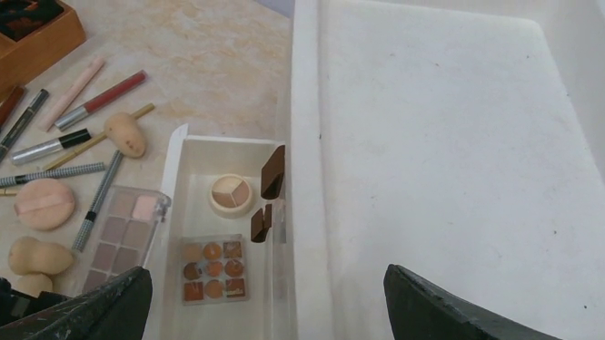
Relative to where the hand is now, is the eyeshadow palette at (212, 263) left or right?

left

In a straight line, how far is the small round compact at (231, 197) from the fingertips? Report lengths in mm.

299 mm

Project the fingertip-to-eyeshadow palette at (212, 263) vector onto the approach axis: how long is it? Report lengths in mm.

151 mm

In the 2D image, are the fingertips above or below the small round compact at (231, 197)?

below

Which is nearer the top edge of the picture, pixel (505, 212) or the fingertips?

pixel (505, 212)

